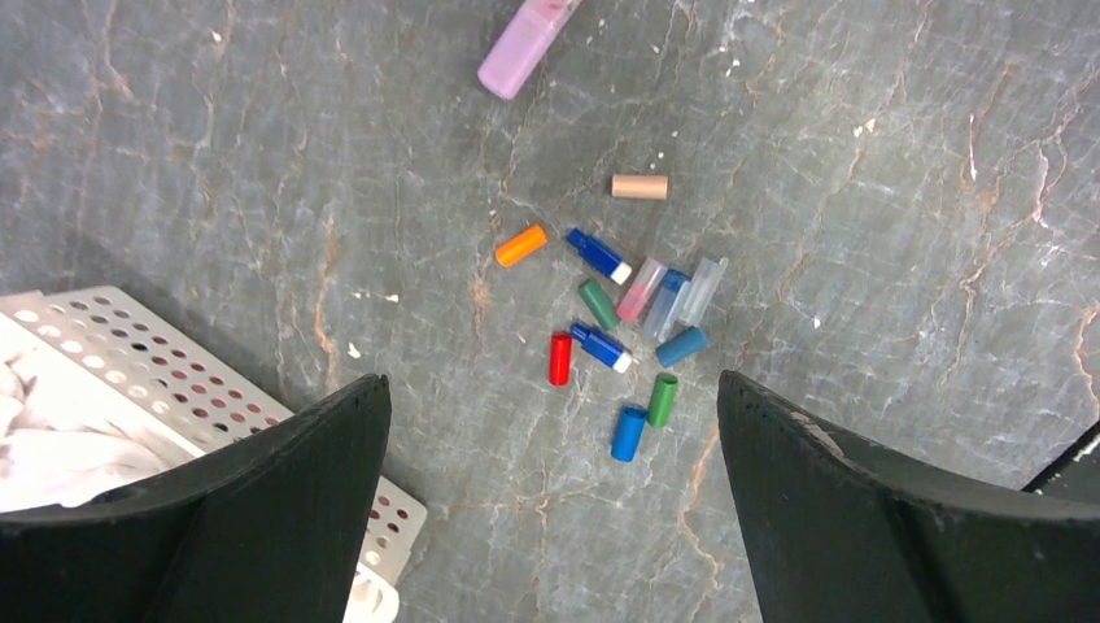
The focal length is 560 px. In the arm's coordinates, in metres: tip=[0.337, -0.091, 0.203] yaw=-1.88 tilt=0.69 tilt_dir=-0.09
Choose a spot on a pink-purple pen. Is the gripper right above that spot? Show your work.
Pink-purple pen: pixel (536, 31)
Spot straight below the gripper: (607, 279)
Error right in the picture ≈ -0.039 m
Error up in the picture ≈ 0.130 m
Picture right, in the arm's axes = (cos(yaw), sin(yaw)) = (cos(-1.88), sin(-1.88)) = (-0.304, -0.953)
Picture up, in the arm's axes = (-sin(yaw), cos(yaw)) = (0.953, -0.304)
Move = error right × picture right + error up × picture up = -0.039 × (-0.304, -0.953) + 0.130 × (0.953, -0.304) = (0.136, -0.002) m
Goal = tip + move = (0.337, -0.091) + (0.136, -0.002) = (0.473, -0.093) m
Distance to move = √(0.136² + (-0.002)²) = 0.136 m
Lined up (within 0.02 m)? 0.136 ≥ 0.02, so no
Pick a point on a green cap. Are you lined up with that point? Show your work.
Green cap: pixel (662, 399)
Spot straight below the gripper: (607, 279)
Error right in the picture ≈ 0.033 m
Error up in the picture ≈ -0.073 m
Picture right, in the arm's axes = (cos(yaw), sin(yaw)) = (cos(-1.88), sin(-1.88)) = (-0.304, -0.953)
Picture up, in the arm's axes = (-sin(yaw), cos(yaw)) = (0.953, -0.304)
Move = error right × picture right + error up × picture up = 0.033 × (-0.304, -0.953) + (-0.073) × (0.953, -0.304) = (-0.080, -0.009) m
Goal = tip + move = (0.337, -0.091) + (-0.080, -0.009) = (0.257, -0.100) m
Distance to move = √((-0.080)² + (-0.009)²) = 0.081 m
Lined up (within 0.02 m)? 0.081 ≥ 0.02, so no
